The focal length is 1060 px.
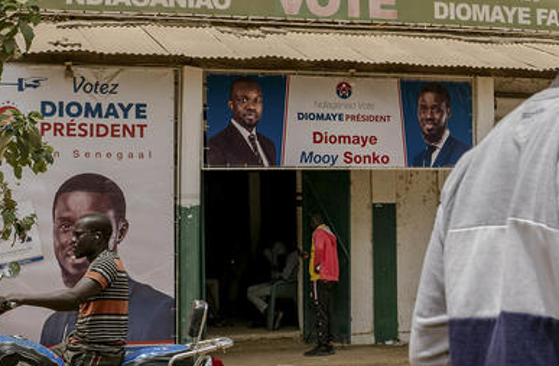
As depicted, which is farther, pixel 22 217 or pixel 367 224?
pixel 367 224

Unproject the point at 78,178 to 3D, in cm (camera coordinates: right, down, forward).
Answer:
(-215, -4, 1147)

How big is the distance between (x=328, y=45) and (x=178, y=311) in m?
3.62

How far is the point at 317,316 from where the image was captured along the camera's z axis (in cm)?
1326

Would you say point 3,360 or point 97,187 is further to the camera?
point 97,187

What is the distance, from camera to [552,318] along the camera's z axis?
141cm

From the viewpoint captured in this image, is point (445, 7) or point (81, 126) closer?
point (81, 126)

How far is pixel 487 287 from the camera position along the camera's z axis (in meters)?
1.52

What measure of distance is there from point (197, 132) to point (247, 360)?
2995 mm

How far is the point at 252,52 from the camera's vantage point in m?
11.9

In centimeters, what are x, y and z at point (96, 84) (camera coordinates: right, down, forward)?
(-198, -106, 1162)

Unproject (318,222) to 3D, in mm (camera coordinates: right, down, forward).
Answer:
(498, 497, 13424)

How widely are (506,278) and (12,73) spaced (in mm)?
10437

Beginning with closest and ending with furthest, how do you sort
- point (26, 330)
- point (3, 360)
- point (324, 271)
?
1. point (3, 360)
2. point (26, 330)
3. point (324, 271)

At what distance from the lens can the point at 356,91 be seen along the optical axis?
41.0 feet

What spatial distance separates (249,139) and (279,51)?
1.06 metres

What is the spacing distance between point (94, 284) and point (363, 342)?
331 inches

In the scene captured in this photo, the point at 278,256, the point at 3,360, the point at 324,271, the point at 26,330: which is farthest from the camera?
the point at 278,256

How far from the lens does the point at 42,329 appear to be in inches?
435

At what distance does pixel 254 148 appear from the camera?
39.7 feet

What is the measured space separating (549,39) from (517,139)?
13.6 m

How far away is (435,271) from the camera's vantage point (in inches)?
69.5

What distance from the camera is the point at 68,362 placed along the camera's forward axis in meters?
6.19
